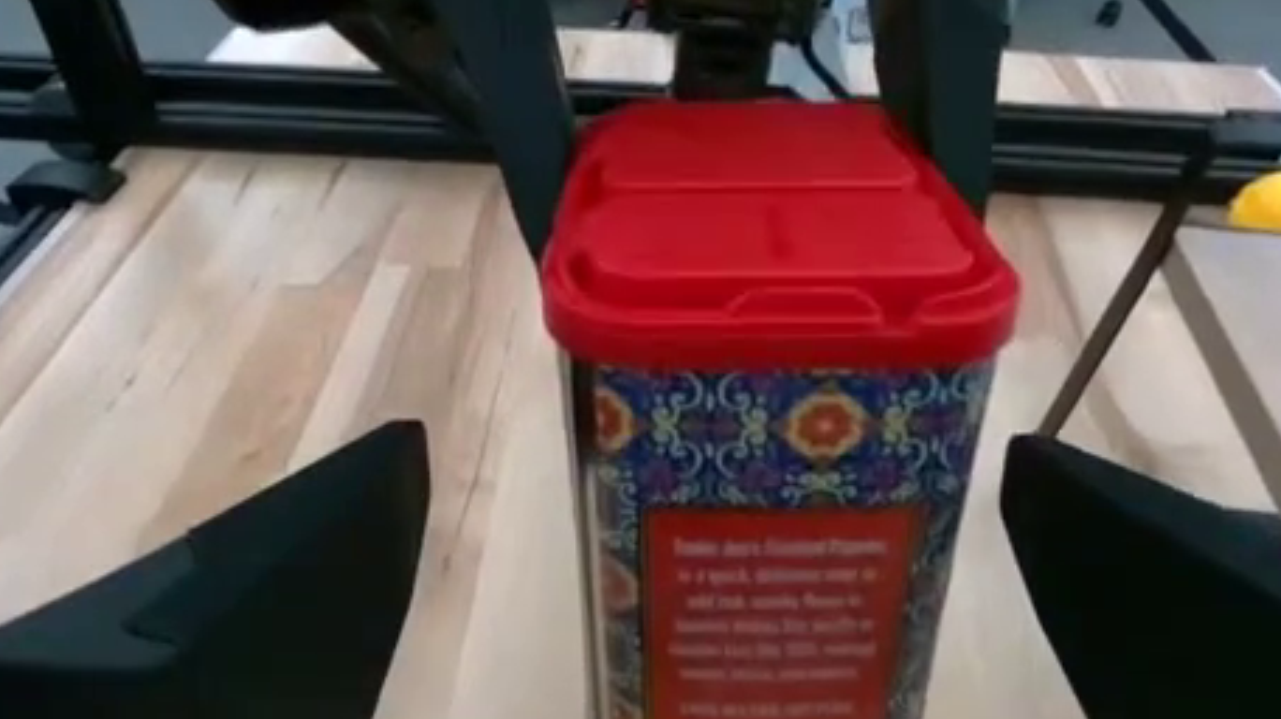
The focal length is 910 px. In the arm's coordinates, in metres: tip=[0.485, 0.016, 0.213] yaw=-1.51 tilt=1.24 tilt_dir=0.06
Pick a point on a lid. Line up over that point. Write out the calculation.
Lid: at (773, 245)
Spot straight below the gripper: (724, 467)
Gap right in the picture ≈ 0.003 m
Gap up in the picture ≈ 0.002 m
Picture right, in the arm's axes = (cos(yaw), sin(yaw)) = (cos(-1.51), sin(-1.51)) = (0.061, -0.998)
Picture up, in the arm's axes = (-sin(yaw), cos(yaw)) = (0.998, 0.061)
Move = gap right · picture right + gap up · picture up = 0.003 · (0.061, -0.998) + 0.002 · (0.998, 0.061) = (0.002, -0.003) m
New position = tip + move = (0.485, 0.016) + (0.002, -0.003) = (0.487, 0.013) m
Length of the move = √(0.002² + (-0.003)²) = 0.004 m
Lined up before moving (within 0.02 m)? 0.004 < 0.02, so yes
